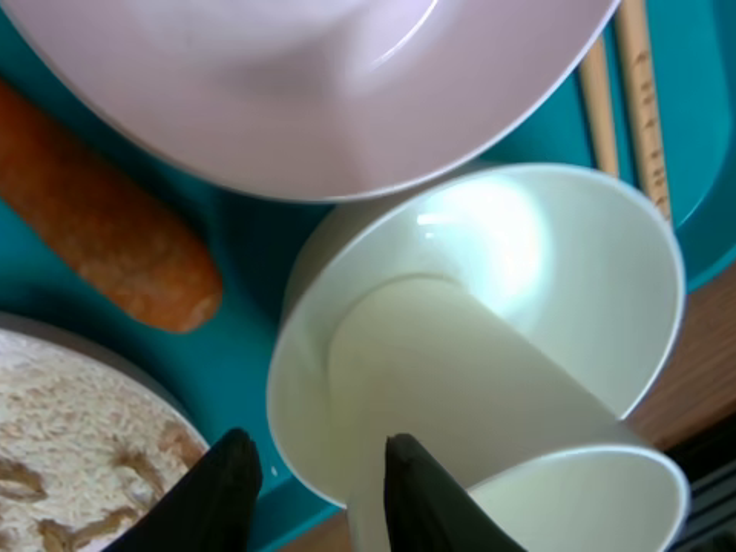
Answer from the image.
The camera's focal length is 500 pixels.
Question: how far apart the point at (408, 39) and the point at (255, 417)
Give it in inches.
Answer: 5 in

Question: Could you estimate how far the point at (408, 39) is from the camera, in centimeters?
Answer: 13 cm

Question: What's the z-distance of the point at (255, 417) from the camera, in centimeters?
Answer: 18 cm

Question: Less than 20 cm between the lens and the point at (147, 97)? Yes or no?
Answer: yes

